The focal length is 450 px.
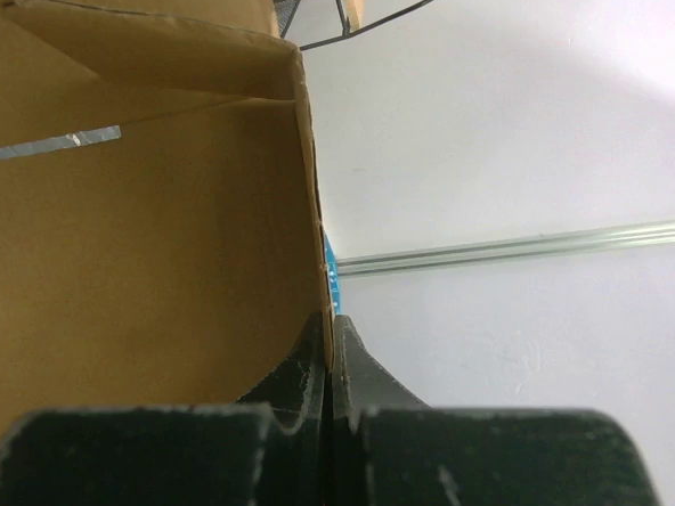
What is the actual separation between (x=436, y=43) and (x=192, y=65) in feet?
1.726

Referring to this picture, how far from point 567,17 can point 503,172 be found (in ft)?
0.757

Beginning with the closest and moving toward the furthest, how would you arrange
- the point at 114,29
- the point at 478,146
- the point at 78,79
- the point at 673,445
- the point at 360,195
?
the point at 114,29 → the point at 78,79 → the point at 673,445 → the point at 478,146 → the point at 360,195

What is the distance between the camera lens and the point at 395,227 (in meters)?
0.814

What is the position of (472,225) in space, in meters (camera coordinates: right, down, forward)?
(0.240, -0.049, 0.791)

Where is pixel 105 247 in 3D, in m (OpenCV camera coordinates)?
(-0.080, -0.002, 0.153)

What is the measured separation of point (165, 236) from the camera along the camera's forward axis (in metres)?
0.156

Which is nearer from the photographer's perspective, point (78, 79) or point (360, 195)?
point (78, 79)

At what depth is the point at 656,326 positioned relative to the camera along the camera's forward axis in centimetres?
64.1

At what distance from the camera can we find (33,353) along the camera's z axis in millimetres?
149

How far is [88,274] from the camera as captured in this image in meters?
0.153

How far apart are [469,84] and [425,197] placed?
203 millimetres

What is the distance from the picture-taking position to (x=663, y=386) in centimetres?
58.2

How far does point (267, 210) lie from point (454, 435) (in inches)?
5.03

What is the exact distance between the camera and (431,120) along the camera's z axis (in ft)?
2.151

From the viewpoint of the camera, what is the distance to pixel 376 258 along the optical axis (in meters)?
0.867

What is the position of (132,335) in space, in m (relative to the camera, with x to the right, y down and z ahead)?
(-0.072, 0.029, 0.155)

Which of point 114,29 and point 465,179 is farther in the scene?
point 465,179

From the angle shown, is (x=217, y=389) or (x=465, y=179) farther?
(x=465, y=179)

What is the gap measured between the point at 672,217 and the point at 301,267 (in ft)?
2.692

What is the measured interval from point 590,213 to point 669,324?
0.209 meters

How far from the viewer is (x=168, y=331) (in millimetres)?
157

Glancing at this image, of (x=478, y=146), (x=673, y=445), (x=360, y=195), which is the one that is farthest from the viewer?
(x=360, y=195)
